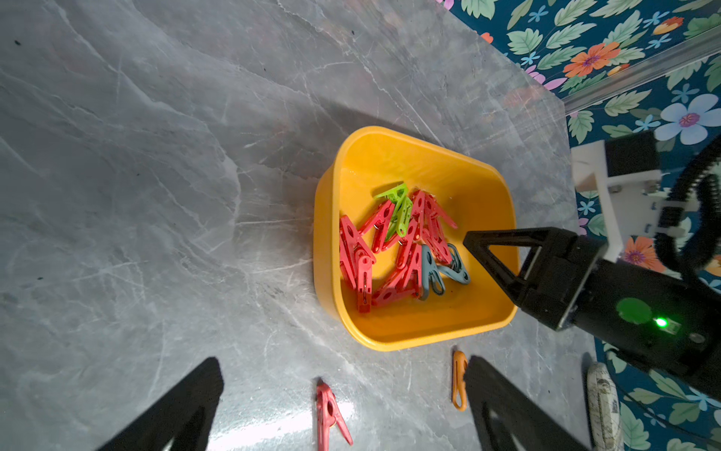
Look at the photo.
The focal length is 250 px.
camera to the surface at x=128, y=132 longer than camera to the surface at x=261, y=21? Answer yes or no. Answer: No.
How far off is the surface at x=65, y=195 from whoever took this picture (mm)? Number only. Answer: 155
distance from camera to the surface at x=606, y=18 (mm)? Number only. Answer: 456
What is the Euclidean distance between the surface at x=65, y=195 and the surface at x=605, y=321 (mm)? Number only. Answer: 340
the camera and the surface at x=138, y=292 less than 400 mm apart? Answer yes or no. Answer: Yes.
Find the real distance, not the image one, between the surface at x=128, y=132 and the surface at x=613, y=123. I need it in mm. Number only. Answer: 901
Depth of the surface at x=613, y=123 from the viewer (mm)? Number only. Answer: 595
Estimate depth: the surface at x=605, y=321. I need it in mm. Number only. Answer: 154
